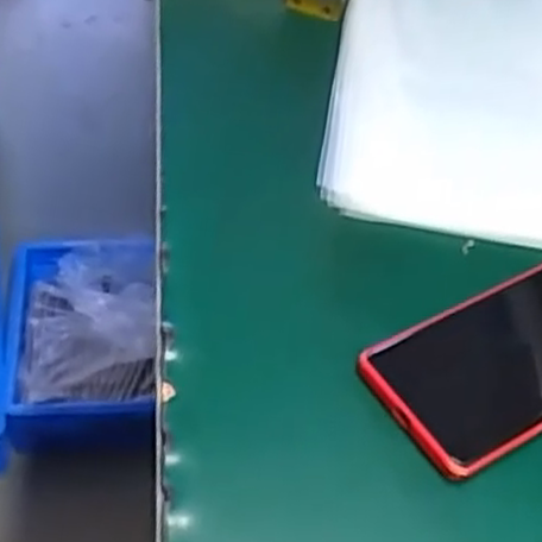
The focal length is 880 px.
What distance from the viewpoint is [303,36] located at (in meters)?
0.67

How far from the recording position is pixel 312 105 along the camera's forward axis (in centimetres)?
72.2

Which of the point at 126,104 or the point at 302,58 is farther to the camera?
the point at 126,104

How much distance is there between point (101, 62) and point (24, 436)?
2.845 ft

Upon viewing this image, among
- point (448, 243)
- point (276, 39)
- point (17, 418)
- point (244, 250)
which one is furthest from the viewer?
point (17, 418)

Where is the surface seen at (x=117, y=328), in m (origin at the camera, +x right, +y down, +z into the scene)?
(-0.208, 0.078, 1.190)

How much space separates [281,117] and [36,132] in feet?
4.14

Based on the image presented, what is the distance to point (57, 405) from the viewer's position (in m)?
1.12

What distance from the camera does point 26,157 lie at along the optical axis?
1912 millimetres

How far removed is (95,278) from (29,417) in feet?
0.68

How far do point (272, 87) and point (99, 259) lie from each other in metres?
0.58

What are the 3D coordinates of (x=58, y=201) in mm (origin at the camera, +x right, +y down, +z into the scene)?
(-460, -151, 1896)

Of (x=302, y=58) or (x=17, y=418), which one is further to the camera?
(x=17, y=418)

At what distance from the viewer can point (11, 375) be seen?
1.16 m

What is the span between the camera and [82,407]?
112.7 centimetres

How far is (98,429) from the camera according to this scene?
1.16 m

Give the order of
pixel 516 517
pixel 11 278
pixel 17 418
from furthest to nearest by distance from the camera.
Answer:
pixel 11 278
pixel 17 418
pixel 516 517

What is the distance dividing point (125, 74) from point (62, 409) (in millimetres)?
815

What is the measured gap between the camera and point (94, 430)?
3.822 feet

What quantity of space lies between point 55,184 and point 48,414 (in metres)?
0.88

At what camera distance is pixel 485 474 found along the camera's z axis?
0.41 metres

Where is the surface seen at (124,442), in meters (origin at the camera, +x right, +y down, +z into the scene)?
(-0.194, 0.227, 1.169)

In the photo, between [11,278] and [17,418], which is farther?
[11,278]
